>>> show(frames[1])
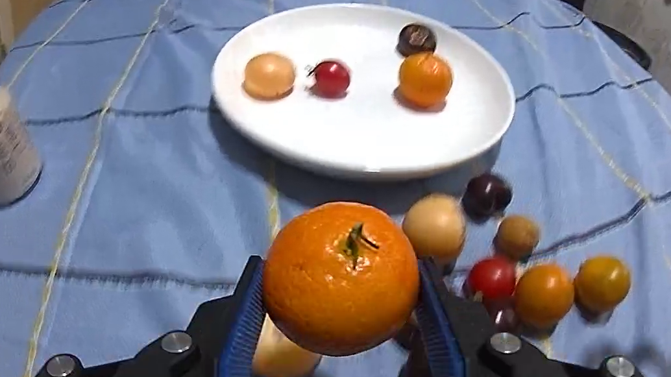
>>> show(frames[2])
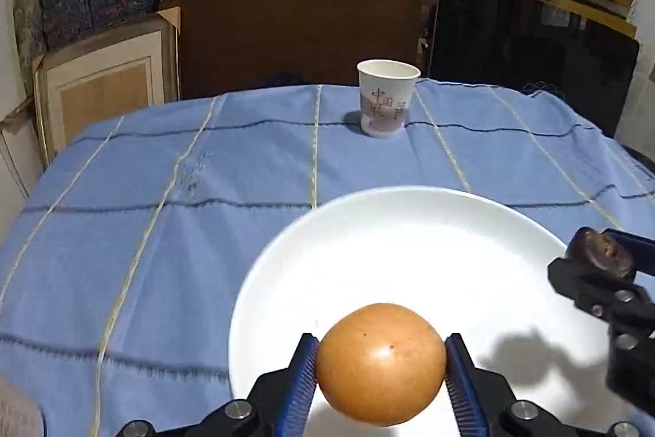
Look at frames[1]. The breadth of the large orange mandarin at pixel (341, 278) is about 0.044 metres.
